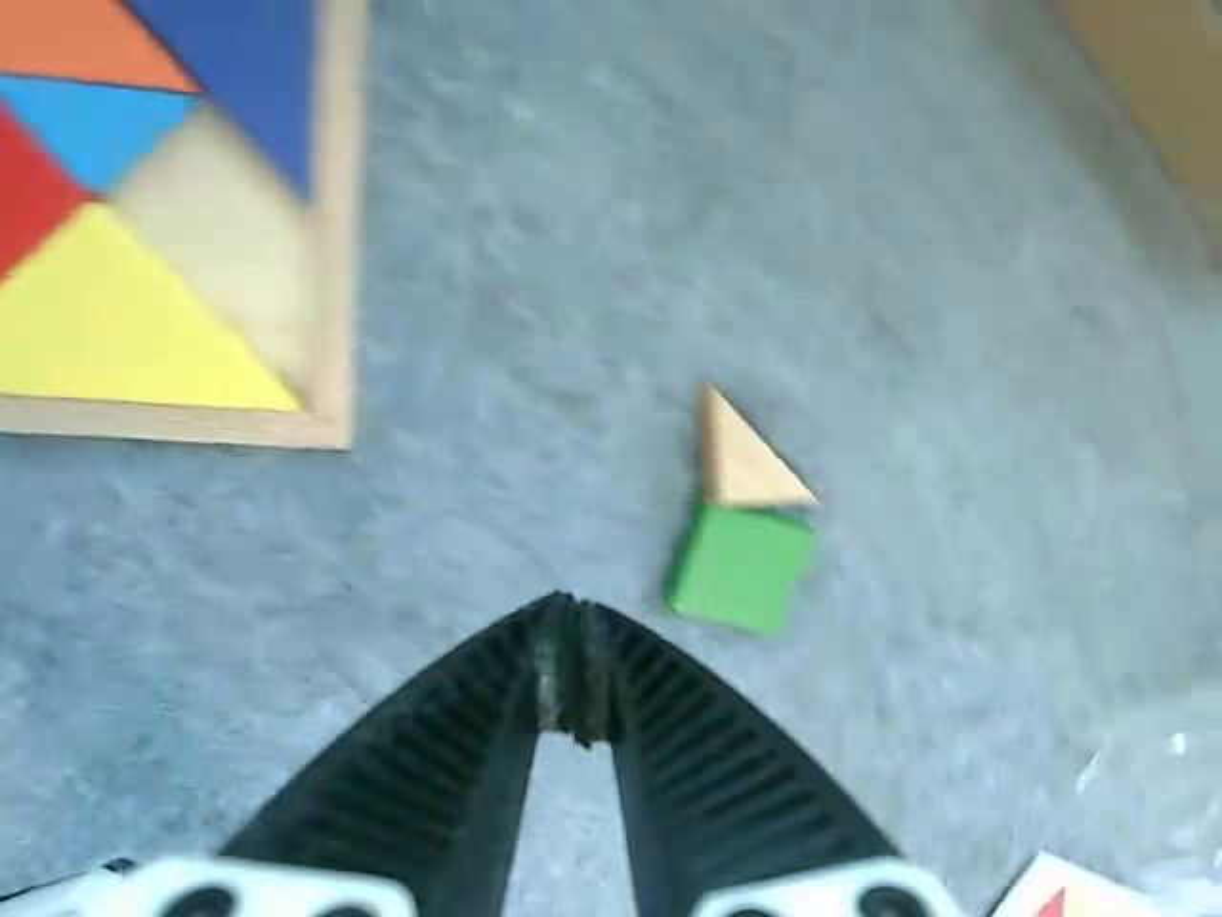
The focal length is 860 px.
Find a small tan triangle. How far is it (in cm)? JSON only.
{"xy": [749, 469], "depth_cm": 24.8}
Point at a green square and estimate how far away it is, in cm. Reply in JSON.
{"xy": [743, 562], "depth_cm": 25.4}
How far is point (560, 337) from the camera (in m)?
0.241
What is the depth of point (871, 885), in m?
0.077
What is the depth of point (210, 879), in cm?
7.2
